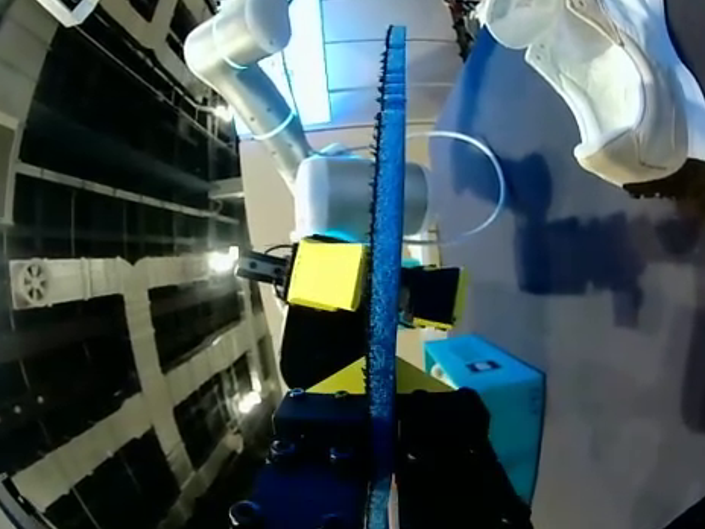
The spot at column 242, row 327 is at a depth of 275 in.
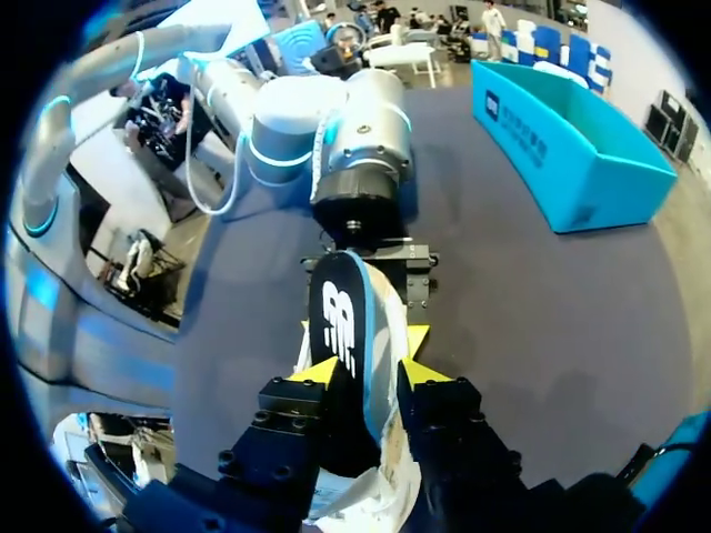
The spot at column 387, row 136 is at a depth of 8 in.
